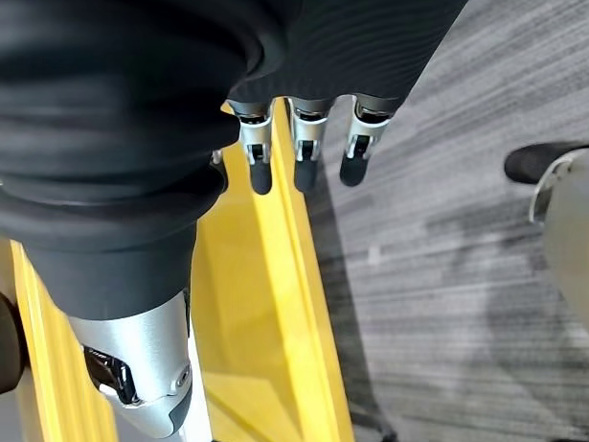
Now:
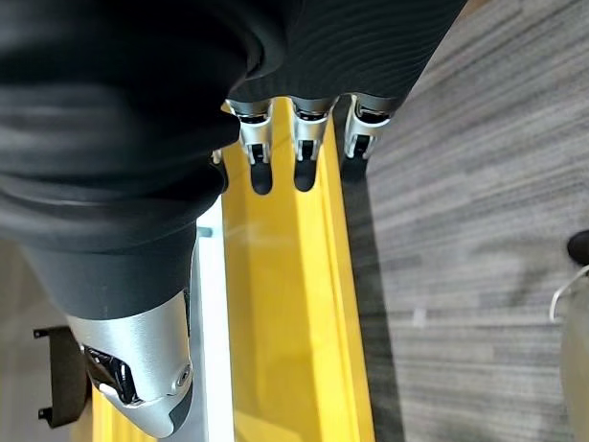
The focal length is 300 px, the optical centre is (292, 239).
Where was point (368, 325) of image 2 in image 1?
[327, 271]
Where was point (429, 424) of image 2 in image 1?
[389, 352]
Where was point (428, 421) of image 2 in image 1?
[387, 350]
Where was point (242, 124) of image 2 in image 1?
on the gripper
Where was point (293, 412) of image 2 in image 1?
[260, 360]
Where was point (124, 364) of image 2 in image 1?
on the gripper
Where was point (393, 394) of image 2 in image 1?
[354, 331]
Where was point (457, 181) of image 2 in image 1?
[402, 115]
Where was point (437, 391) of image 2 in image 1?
[394, 321]
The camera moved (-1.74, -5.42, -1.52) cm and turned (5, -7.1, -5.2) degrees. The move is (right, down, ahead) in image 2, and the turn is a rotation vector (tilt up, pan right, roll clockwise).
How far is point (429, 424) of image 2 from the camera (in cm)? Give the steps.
Same point in image 1: (389, 352)
Lens distortion: small
Without the rotation = (389, 352) rotated by (-5, 7.1, 5.2) degrees = (424, 401)
Shift in y = 401 − 424 = -23 px
Pixels from centre = 401 − 239 = 162 px
Depth = (focal length × move down − pixels from centre × move ahead) ÷ shift = (300 × (-5.42) − 162 × (-1.52)) ÷ (-23) = (-1626 − (-246.24)) ÷ (-23) = -1379.76 ÷ (-23) = 60.0 cm
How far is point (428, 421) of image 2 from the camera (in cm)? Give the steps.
Same point in image 1: (387, 350)
Lens distortion: small
Without the rotation = (387, 350) rotated by (-5, 7.1, 5.2) degrees = (422, 398)
Shift in y = 398 − 421 = -23 px
Pixels from centre = 398 − 239 = 159 px
Depth = (focal length × move down − pixels from centre × move ahead) ÷ shift = (300 × (-5.42) − 159 × (-1.52)) ÷ (-23) = (-1626 − (-241.68)) ÷ (-23) = -1384.32 ÷ (-23) = 60.2 cm
